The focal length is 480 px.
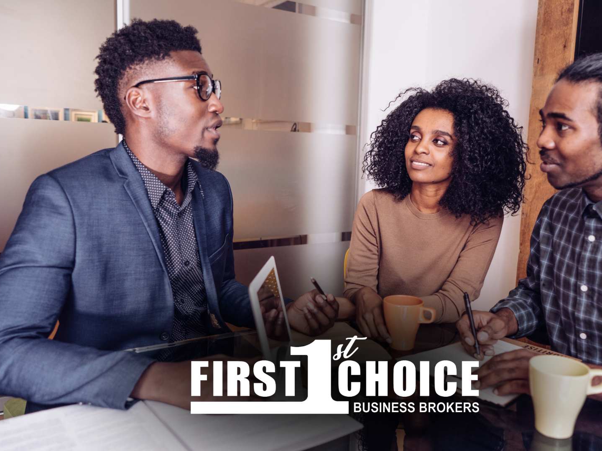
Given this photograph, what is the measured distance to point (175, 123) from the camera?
1.60 meters

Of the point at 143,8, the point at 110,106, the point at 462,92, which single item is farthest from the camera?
the point at 143,8

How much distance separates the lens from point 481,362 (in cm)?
107

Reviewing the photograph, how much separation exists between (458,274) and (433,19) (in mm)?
2446

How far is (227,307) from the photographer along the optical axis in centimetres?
166

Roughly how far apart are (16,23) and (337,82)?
6.13 ft

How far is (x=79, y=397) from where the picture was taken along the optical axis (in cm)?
93

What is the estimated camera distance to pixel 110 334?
4.48ft

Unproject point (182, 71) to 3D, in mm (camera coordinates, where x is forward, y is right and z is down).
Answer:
(1588, -380, -501)

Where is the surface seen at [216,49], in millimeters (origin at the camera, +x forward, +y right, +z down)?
(2841, -489, -1030)

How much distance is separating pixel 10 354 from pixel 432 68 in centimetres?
328

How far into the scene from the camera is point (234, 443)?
778mm

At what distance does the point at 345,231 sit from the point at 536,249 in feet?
6.88

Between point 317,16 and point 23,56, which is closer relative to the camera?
point 23,56

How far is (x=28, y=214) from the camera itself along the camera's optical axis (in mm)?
1224

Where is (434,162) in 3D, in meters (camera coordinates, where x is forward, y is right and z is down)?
(1.90, 0.54, -0.25)

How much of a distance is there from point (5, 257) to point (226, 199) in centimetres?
80

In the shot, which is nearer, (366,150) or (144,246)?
(144,246)

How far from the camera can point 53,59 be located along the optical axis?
244 centimetres

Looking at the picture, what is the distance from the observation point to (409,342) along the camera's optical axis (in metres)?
1.18

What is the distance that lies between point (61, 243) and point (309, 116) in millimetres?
2289

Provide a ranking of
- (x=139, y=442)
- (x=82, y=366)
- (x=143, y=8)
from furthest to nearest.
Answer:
(x=143, y=8) → (x=82, y=366) → (x=139, y=442)

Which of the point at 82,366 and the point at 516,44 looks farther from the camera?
the point at 516,44
